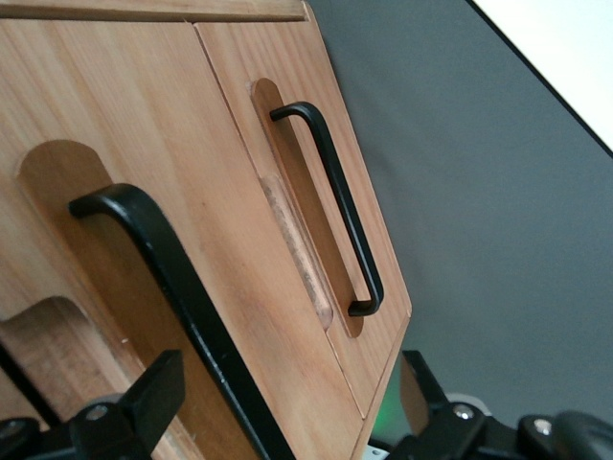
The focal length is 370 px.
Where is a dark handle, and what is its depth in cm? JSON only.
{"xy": [122, 201], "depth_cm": 12.2}
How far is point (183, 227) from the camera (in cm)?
17.9
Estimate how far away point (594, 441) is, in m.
0.081
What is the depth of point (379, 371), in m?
0.337
